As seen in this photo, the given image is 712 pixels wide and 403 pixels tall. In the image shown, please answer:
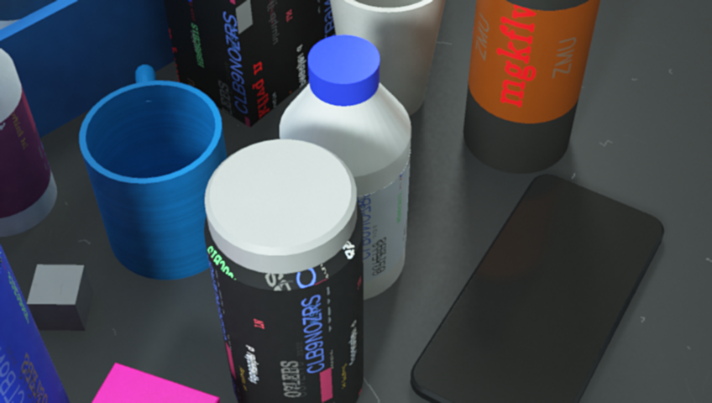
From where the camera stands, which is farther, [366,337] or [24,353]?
[366,337]

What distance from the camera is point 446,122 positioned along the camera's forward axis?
1.968 ft

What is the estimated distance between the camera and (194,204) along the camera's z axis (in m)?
0.49

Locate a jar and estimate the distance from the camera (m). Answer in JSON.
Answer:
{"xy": [288, 273], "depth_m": 0.381}

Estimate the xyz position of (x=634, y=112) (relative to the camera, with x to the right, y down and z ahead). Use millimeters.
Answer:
(161, -51, 604)

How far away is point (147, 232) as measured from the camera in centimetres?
50.0

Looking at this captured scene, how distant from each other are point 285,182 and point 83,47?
0.24m

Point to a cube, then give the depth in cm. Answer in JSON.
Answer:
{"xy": [60, 297], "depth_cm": 49.6}

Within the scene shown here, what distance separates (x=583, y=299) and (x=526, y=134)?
0.09 m

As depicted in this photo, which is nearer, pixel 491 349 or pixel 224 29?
pixel 491 349

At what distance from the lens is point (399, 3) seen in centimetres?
59.4

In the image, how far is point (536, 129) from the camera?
548 mm

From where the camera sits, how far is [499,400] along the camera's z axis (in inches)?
18.74

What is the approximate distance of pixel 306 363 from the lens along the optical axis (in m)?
0.42

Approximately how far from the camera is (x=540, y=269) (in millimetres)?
523

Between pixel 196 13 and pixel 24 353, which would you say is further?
pixel 196 13

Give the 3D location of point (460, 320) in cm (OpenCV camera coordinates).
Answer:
(5.0, 5.7, 50.4)

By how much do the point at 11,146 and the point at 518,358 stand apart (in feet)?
0.87

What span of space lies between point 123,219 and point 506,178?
0.685ft
